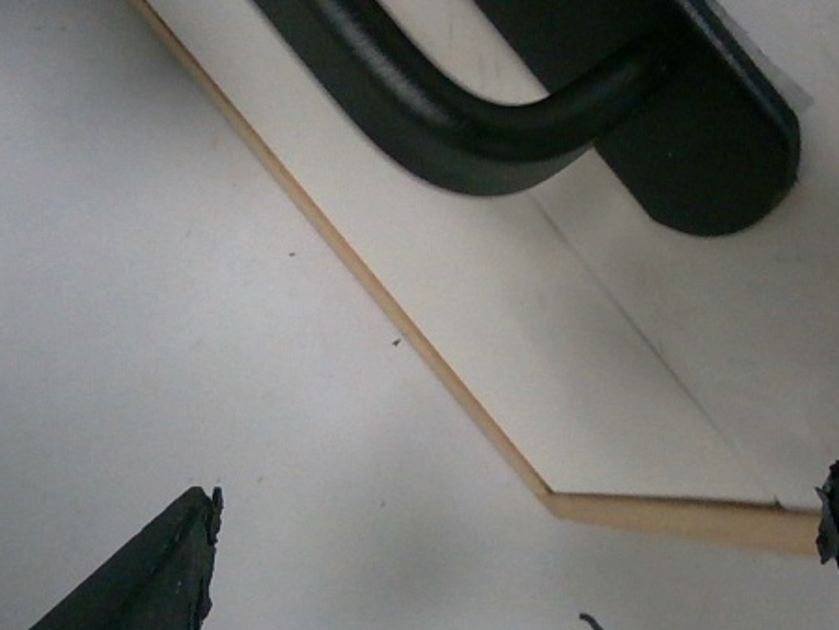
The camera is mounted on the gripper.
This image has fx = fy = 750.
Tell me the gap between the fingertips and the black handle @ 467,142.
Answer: 47 millimetres.
